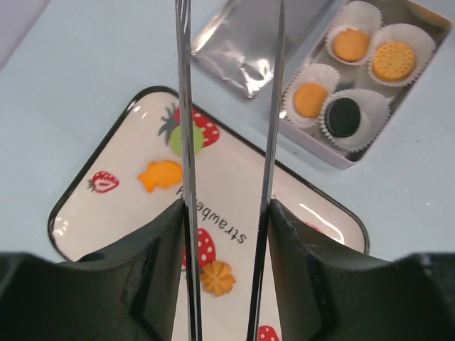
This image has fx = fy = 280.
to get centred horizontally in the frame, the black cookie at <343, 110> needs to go left.
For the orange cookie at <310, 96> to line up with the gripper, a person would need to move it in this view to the left.
